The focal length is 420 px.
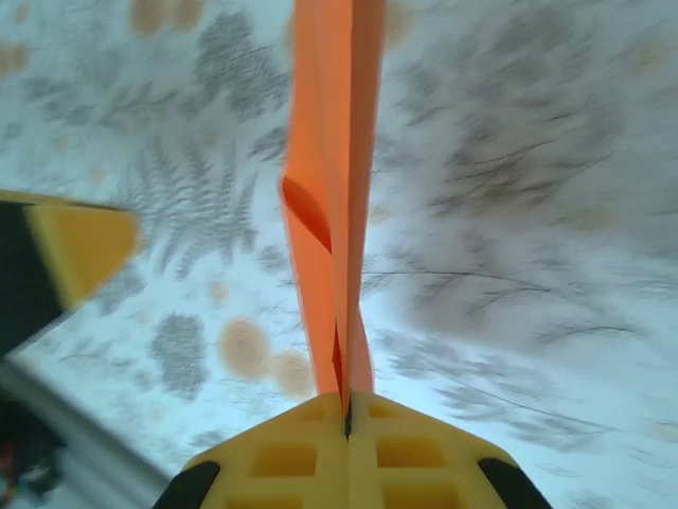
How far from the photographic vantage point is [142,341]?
310 mm

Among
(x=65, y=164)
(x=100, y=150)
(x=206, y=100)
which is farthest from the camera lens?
(x=65, y=164)

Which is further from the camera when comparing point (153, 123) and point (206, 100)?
point (153, 123)

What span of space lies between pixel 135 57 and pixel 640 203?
0.33 metres

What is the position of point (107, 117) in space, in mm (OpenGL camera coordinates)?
(-183, 107, -320)

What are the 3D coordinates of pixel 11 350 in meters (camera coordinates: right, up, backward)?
(-0.101, -0.029, -0.125)

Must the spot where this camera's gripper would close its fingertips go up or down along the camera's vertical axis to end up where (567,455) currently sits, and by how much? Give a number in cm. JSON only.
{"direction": "down", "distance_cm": 5.3}

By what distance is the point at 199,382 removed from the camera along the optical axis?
0.28 metres

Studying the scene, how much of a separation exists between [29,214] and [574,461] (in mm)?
228

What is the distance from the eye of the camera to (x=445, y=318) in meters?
0.20

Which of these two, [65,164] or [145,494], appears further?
[65,164]

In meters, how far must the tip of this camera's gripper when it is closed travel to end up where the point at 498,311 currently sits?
0.12

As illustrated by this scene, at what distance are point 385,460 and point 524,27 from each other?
191 millimetres

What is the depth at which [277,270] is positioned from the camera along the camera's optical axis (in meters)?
0.25

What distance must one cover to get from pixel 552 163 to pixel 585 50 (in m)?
0.05

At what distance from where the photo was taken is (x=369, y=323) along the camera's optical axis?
0.22 m

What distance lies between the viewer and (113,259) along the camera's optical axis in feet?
0.48

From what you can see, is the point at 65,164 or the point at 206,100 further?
the point at 65,164

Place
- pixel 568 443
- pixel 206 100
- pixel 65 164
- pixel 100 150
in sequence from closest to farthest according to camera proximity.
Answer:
pixel 568 443, pixel 206 100, pixel 100 150, pixel 65 164

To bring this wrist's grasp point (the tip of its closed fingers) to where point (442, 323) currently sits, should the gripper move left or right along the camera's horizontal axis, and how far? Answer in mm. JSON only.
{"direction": "right", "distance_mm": 48}

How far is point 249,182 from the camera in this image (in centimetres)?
25.7

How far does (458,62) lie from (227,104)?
145 millimetres

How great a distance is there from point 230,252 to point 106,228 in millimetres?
123

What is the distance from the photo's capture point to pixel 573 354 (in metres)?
0.18

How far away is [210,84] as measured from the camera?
26.9 cm

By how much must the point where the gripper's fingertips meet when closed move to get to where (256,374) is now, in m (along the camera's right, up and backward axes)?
(-0.055, -0.040, -0.167)

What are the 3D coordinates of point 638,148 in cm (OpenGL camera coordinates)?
(11.9, 4.2, -16.5)
